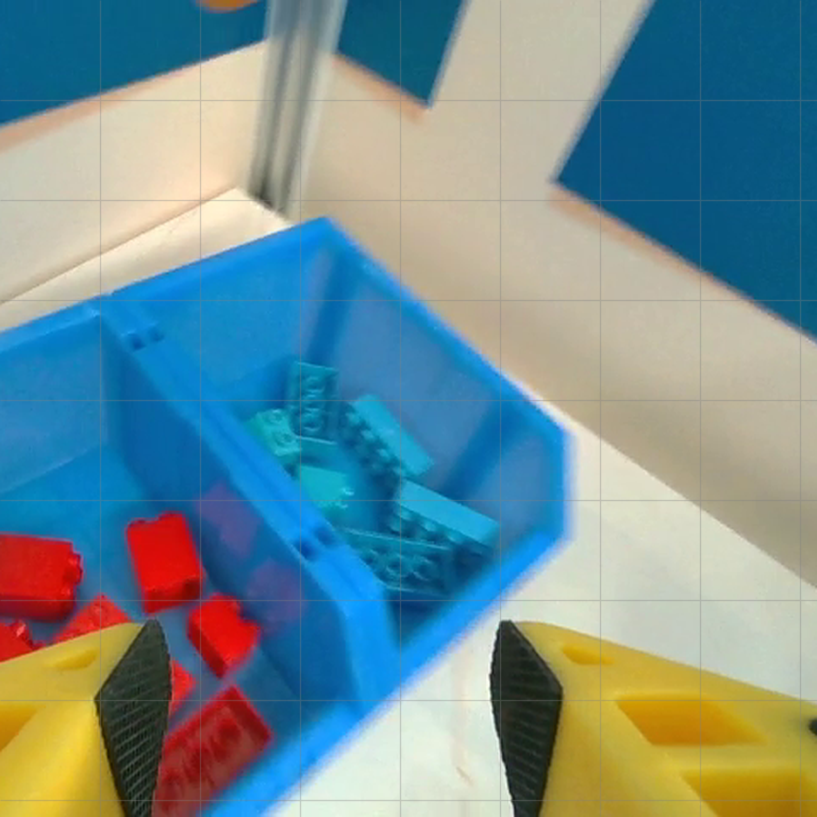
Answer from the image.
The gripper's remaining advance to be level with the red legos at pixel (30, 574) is 18.9 centimeters.
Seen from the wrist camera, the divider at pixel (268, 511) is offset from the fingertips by 2.5 centimeters to the left.
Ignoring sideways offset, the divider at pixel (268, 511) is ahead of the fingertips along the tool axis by 17.2 centimeters.
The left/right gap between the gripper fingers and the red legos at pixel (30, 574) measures 14.5 centimeters to the left.
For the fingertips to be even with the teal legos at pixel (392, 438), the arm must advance 30.6 centimeters.
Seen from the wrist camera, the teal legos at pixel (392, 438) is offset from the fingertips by 4.2 centimeters to the right.
